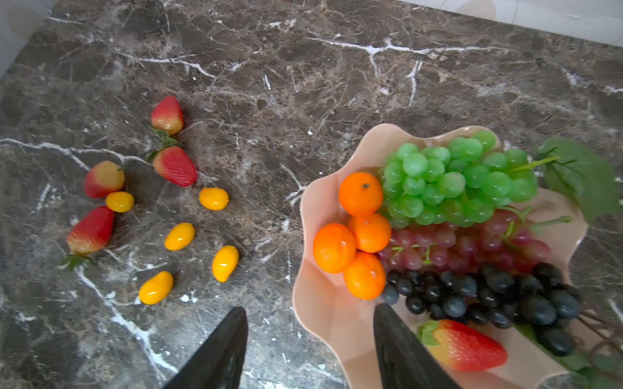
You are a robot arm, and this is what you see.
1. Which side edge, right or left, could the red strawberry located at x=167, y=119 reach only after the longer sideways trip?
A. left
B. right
B. right
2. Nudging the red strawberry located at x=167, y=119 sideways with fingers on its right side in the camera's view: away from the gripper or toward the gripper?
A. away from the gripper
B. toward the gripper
A. away from the gripper
